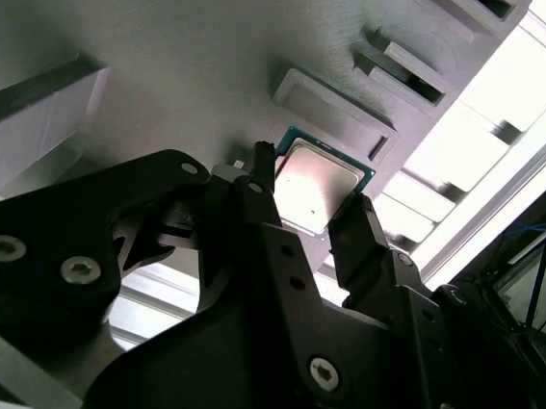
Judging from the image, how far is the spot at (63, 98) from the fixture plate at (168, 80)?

I get 45 millimeters.

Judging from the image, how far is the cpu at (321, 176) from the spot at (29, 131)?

I get 101 millimeters.

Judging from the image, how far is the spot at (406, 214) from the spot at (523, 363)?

I get 128 millimeters.

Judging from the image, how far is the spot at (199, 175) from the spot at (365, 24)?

I get 101 millimeters.

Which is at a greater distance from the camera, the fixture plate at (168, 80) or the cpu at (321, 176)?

The fixture plate is farther.

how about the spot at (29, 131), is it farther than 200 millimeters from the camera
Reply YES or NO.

NO

